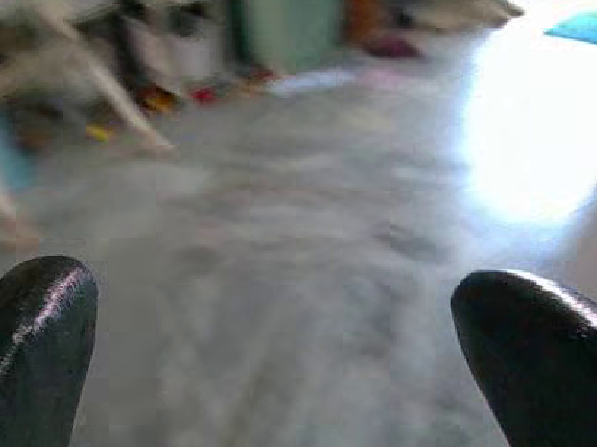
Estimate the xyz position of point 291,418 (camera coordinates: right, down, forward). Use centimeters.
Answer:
(-1.3, 31.0, 91.7)

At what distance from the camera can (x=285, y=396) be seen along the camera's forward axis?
950 millimetres

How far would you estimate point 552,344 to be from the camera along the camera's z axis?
80mm

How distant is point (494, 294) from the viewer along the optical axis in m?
0.10

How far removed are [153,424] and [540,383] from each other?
92.9 cm

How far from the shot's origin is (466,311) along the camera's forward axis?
0.334 ft

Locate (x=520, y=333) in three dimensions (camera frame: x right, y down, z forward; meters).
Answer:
(0.032, 0.016, 0.087)

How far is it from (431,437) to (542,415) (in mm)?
877

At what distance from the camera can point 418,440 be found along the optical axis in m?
0.88

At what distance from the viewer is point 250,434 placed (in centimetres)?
89.6

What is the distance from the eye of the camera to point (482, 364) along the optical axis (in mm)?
99

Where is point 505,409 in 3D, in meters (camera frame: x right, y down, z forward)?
(0.032, 0.029, 0.092)

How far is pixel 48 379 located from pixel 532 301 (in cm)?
6.9

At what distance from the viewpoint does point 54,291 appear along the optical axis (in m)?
0.08

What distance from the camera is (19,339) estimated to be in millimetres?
68

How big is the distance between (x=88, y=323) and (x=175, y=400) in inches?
36.02
